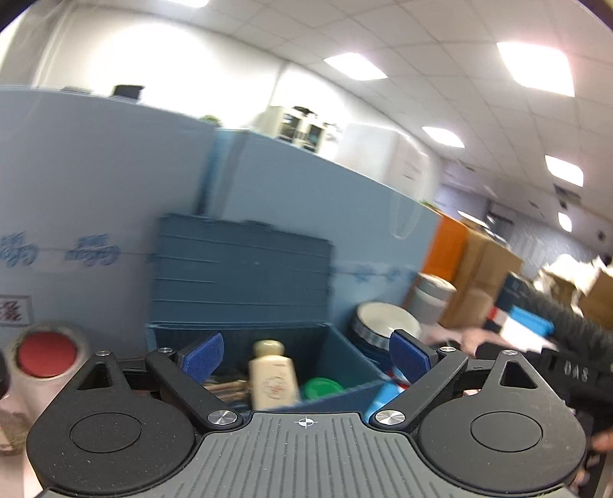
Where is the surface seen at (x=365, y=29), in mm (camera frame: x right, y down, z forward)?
(565, -2299, 2053)

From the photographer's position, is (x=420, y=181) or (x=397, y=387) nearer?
(x=397, y=387)

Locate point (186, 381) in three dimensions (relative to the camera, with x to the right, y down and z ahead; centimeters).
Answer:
(-3.6, 3.5, 7.6)

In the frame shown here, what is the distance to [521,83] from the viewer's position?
5.447ft

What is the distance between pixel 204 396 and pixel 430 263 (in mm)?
663

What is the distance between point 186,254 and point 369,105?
513.5cm

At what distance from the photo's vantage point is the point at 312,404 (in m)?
0.208

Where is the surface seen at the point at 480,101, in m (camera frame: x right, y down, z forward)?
(2.024, -1.915, 2.494)

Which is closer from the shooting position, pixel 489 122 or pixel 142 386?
pixel 142 386

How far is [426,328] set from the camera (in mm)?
559

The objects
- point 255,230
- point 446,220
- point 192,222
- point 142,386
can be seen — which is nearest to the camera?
point 142,386

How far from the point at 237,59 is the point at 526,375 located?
4224mm

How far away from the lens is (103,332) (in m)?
0.244

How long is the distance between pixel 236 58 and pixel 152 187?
398.9 cm

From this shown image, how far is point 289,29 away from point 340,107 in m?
1.844

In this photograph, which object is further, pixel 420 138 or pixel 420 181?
pixel 420 138

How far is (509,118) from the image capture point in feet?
8.039

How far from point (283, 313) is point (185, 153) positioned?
0.189 m

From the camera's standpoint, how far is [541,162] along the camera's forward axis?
3.000m

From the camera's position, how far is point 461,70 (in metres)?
2.069

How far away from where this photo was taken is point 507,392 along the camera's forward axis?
0.060 m

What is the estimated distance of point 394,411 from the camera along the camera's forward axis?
64 mm

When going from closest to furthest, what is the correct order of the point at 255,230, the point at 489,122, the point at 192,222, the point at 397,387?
1. the point at 192,222
2. the point at 255,230
3. the point at 397,387
4. the point at 489,122
